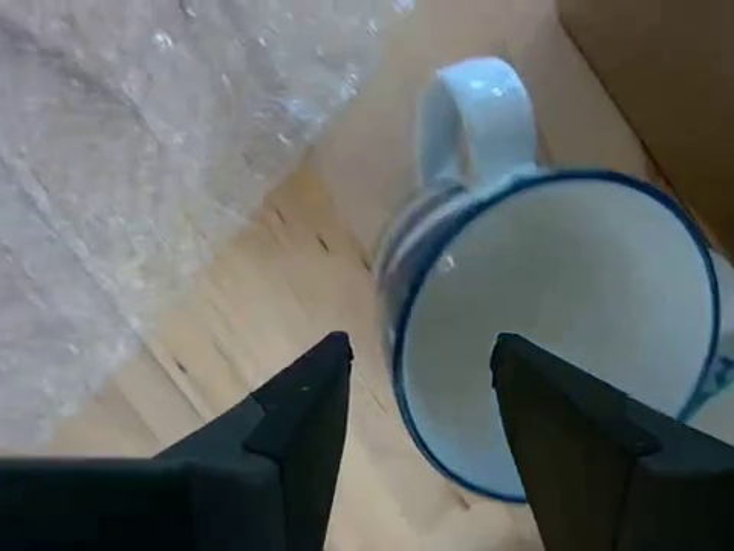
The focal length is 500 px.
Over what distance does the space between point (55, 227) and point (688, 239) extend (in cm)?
21.1

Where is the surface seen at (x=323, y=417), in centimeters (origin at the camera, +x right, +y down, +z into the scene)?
(-0.6, 2.1, 7.5)

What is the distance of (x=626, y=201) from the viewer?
11.2cm

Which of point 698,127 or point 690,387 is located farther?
point 698,127

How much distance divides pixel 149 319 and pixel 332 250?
80mm

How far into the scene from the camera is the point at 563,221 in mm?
114

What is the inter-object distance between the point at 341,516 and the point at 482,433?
151 mm

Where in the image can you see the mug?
[552,306]

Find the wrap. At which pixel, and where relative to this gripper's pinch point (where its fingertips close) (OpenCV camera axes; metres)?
(71, 182), offset (-0.126, -0.054, 0.082)

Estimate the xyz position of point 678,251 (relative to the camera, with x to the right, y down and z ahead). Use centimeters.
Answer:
(7.5, -0.6, 11.6)

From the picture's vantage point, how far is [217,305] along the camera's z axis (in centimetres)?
21.0

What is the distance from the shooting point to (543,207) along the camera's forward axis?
112 millimetres

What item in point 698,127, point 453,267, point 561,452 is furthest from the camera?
point 698,127

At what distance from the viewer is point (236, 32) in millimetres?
184

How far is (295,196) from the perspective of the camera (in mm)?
202

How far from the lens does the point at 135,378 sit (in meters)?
0.213

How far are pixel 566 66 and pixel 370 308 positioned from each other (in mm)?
130

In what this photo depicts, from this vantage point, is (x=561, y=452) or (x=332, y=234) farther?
(x=332, y=234)

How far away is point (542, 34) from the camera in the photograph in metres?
0.197
